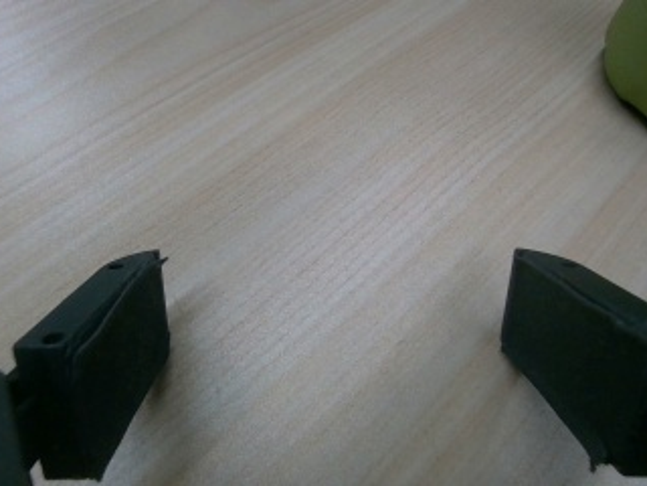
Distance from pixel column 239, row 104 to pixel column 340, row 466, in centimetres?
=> ~10.9 centimetres
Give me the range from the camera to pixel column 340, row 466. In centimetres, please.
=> 9.3 centimetres or so.
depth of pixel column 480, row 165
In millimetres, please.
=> It's roughly 134 millimetres from the lens.
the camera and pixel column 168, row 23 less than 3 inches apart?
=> No.
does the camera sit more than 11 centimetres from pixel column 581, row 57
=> Yes.
